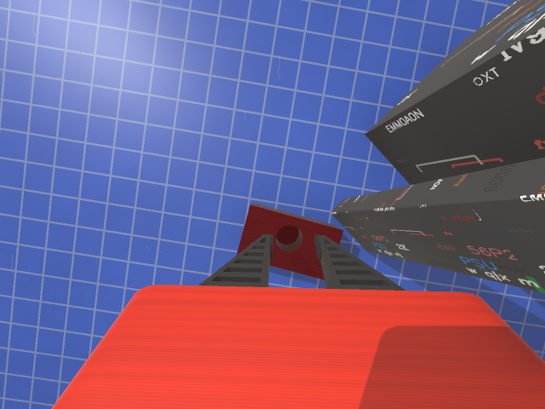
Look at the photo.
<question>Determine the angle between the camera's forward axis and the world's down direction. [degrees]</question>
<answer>4</answer>
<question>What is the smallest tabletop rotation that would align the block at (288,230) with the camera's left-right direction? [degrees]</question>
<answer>15</answer>
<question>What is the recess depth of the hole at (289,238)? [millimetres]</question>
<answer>21</answer>
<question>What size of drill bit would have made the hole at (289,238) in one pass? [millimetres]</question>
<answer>19</answer>
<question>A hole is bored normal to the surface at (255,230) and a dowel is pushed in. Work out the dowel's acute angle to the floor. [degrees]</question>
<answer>90</answer>
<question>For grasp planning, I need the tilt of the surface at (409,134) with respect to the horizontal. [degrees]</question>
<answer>90</answer>
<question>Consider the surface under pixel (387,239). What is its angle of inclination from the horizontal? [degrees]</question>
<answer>79</answer>
